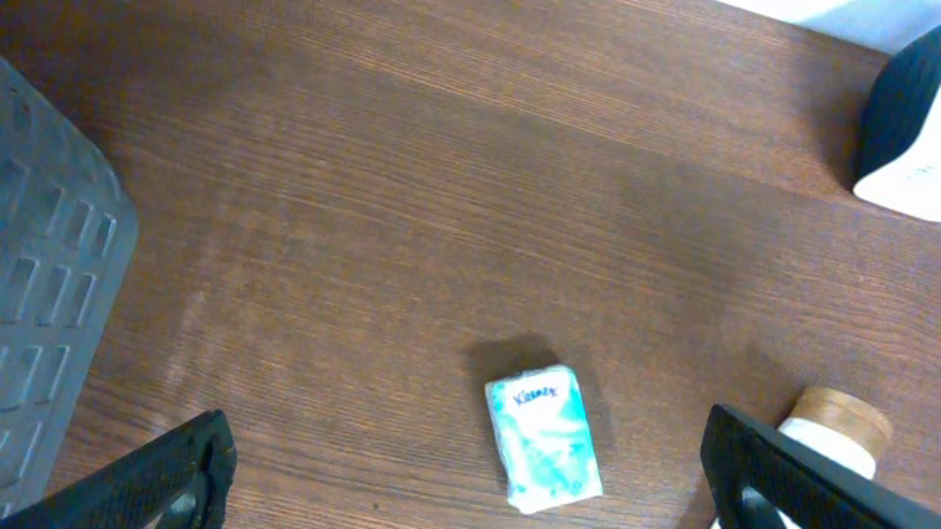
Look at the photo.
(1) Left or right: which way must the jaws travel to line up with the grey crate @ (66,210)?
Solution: Left, no doubt.
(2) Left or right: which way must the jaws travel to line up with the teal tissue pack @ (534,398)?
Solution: Right, no doubt.
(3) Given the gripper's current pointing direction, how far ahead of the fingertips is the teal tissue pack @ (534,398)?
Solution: 14.6 cm ahead.
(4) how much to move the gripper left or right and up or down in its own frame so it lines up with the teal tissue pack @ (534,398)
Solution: It's 3.6 cm right and 12.1 cm down.
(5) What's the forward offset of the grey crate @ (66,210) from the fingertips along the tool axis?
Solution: Looks like 13.1 cm.
